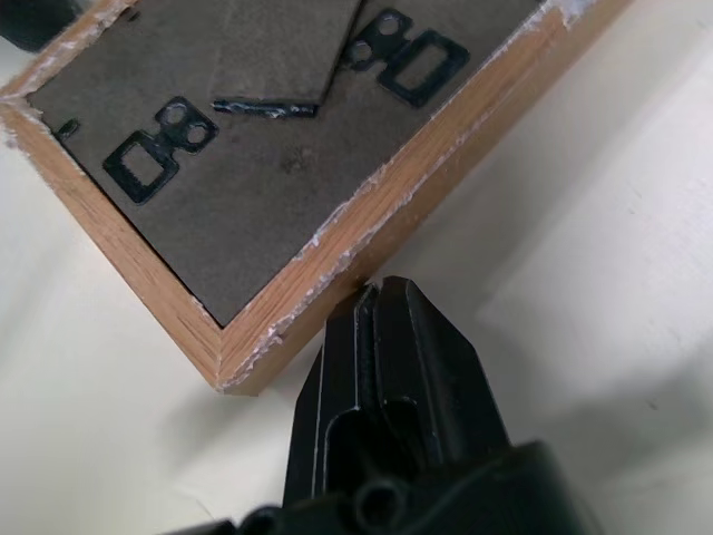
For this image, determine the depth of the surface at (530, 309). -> 10.1 cm
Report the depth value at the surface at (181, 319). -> 9.4 cm
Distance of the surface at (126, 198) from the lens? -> 10.6 cm
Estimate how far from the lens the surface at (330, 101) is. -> 10.5 cm
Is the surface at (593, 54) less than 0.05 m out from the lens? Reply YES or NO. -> NO
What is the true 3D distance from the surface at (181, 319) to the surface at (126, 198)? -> 3.6 cm
